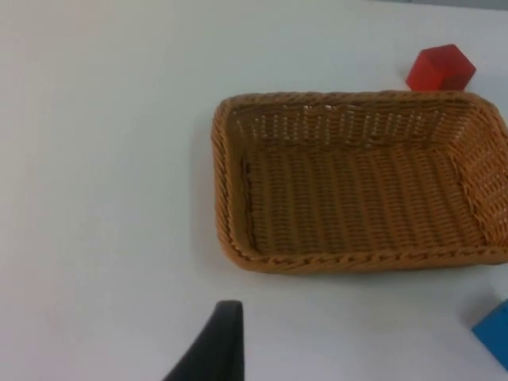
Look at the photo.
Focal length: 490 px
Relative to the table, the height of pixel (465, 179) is 1.7 cm.
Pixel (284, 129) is 3.1 cm above the table.
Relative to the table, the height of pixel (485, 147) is 4.7 cm.
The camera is 40.1 cm above the table.
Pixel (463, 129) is 4.0 cm above the table.
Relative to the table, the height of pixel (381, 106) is 5.8 cm.
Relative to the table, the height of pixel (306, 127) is 3.5 cm.
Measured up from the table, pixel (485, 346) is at 0.0 cm.
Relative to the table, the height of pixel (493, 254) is 6.2 cm.
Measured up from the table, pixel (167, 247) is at 0.0 cm.
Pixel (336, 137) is 2.4 cm above the table.
